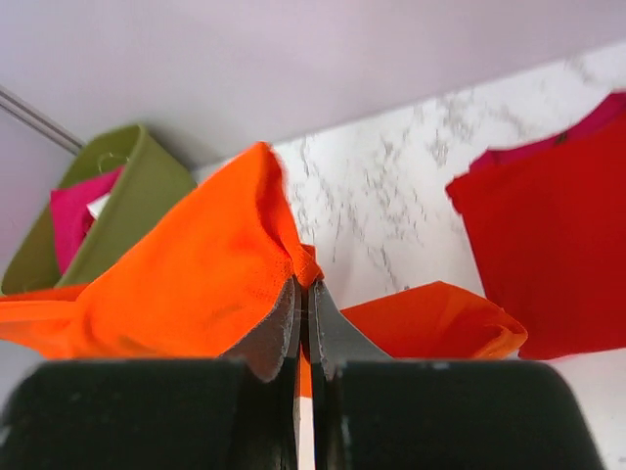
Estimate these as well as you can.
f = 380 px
How much distance separates the camera from the red t-shirt @ (558, 245)?
Answer:
13.0 inches
Guess how far point (302, 178) is from the lens.
Answer:
26.2 inches
In this image, which is closer: point (367, 411) or point (301, 310)?
Answer:
point (367, 411)
please estimate depth for point (310, 38)
Answer:
21.4 inches
Please report the distance between the lens and point (552, 319).
Answer:
12.0 inches
Tell me whether point (561, 240) is closer to the camera than point (590, 39). Yes or no?
Answer:
yes
Work out how far the red t-shirt @ (558, 245) is from point (367, 411).
Answer:
14.4 inches
